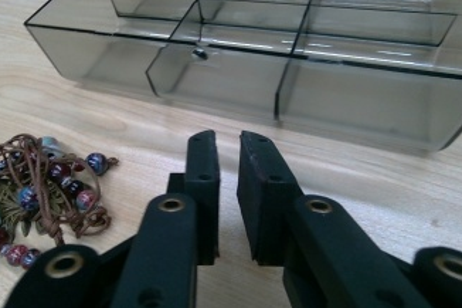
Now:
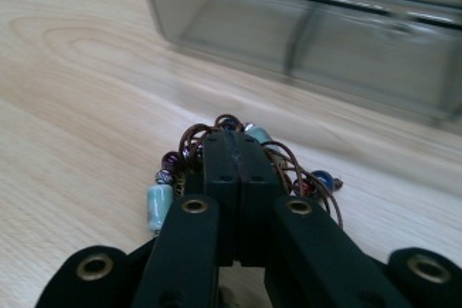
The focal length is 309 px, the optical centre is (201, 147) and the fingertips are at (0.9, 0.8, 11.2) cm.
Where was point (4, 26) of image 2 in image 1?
out of view
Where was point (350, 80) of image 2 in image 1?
[205, 96]
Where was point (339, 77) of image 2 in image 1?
[198, 94]
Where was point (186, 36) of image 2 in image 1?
[89, 75]
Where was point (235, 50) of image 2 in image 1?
[122, 82]
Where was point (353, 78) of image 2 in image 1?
[206, 94]
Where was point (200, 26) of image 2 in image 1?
[102, 66]
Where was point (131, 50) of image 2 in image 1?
[45, 90]
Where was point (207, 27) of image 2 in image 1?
[108, 66]
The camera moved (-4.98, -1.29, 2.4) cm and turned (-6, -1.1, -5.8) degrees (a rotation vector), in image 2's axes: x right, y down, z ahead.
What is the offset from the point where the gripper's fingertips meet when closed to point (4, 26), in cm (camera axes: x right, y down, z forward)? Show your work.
In image 1: out of view, so can't triangulate
Estimated depth ≈ 18.2 cm
Right of the camera = (x - centre x) × depth / focal length = (4 - 201) × 18.2 / 309 = -11.6 cm
Down from the camera = (y - centre y) × depth / focal length = (26 - 147) × 18.2 / 309 = -7.1 cm
From the fingertips = (right, down, depth) - fingertips = (-11.6, -7.1, 18.2) - (0.9, 0.8, 11.2) = (-12.5, -7.9, 7.0) cm
Between the fingers? no
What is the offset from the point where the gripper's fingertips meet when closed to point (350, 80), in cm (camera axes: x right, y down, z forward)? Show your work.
In image 1: (205, 96)
Lens distortion: small
With the camera's turn undone = (205, 96) rotated by (6, 1.1, 5.8) degrees = (218, 63)
Shift in x = 218 - 350 = -132 px
Pixels from centre = 218 - 201 = 17 px
Depth = (focal length × move right - pixels from centre × move ahead) / shift = (309 × (-4.98) - 17 × 2.4) / (-132) = (-1538.82 - 40.8) / (-132) = -1579.62 / (-132) = 12.0 cm
Right of the camera = (x - centre x) × depth / focal length = (350 - 201) × 12.0 / 309 = 5.8 cm
Down from the camera = (y - centre y) × depth / focal length = (80 - 147) × 12.0 / 309 = -2.6 cm
From the fingertips = (right, down, depth) - fingertips = (5.8, -2.6, 12.0) - (0.9, 0.8, 11.2) = (4.9, -3.4, 0.8) cm
Between the fingers? no
